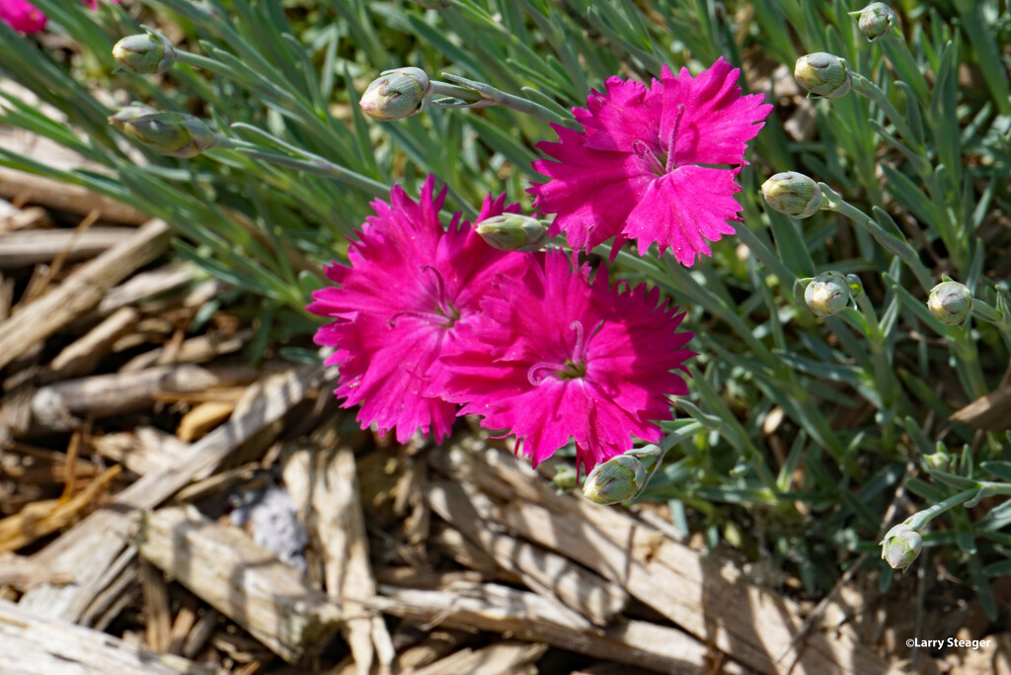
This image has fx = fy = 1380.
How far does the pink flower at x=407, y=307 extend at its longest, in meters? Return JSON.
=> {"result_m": 0.035}
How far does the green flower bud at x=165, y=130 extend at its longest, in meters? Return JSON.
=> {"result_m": 0.015}
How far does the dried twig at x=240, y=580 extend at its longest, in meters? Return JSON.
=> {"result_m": 0.040}
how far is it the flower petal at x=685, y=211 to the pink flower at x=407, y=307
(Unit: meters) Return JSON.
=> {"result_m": 0.046}
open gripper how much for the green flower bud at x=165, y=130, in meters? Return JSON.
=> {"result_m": 0.006}
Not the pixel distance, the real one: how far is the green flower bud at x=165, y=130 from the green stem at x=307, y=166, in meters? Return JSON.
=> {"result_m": 0.021}
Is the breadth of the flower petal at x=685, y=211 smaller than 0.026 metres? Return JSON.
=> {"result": true}
